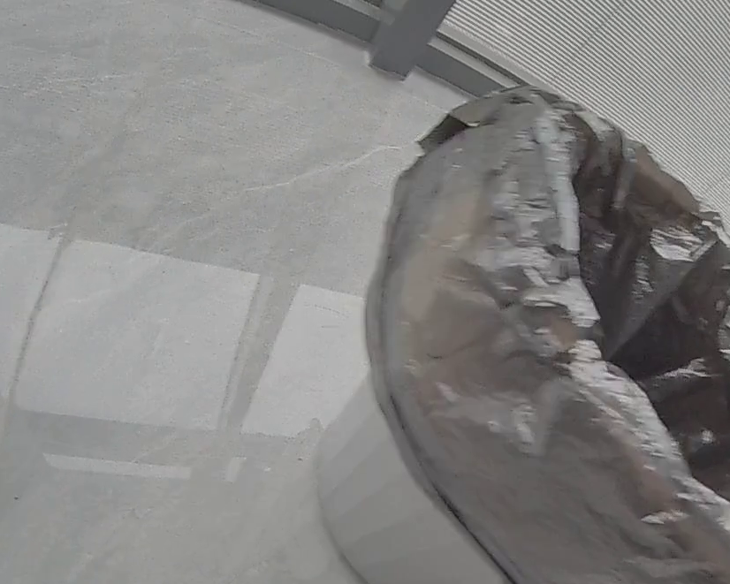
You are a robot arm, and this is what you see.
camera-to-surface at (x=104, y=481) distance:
240 mm.
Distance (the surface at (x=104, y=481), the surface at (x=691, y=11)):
1098 mm.
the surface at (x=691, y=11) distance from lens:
688 mm.
